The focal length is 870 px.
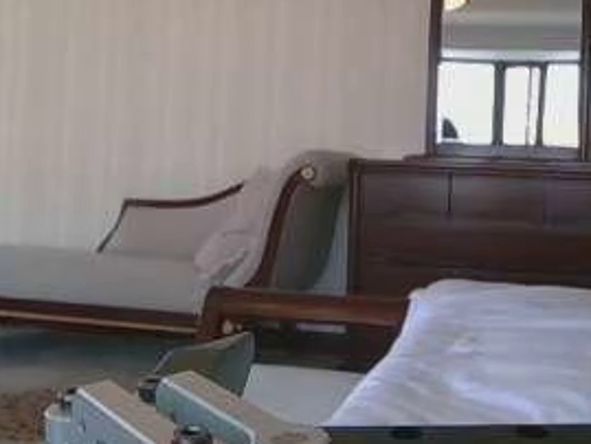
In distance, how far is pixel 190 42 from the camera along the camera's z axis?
404.3 centimetres

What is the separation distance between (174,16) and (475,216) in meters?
1.760

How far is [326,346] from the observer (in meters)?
3.744

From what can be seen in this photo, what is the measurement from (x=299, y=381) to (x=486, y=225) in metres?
1.681

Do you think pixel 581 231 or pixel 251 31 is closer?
pixel 581 231

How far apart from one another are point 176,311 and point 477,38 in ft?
5.471

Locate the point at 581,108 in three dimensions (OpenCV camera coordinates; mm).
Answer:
(1193, -471, 3490)

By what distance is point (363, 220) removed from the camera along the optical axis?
3361 millimetres

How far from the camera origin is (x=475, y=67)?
362.0 centimetres

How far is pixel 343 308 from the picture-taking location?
6.127 feet

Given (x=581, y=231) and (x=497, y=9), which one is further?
(x=497, y=9)

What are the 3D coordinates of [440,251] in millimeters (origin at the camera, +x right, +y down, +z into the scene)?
(553, 112, 3275)

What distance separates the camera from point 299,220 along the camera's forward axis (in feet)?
10.864

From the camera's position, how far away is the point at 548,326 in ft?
4.412

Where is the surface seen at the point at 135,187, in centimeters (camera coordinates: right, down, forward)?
(-73.9, -16.6, 416.9)

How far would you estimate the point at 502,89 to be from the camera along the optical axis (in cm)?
359.6

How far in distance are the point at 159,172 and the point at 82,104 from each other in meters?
0.507

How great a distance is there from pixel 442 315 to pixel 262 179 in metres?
2.327

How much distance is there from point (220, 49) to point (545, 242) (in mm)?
1760

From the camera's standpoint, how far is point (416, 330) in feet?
4.639

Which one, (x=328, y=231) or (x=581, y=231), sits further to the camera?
(x=328, y=231)
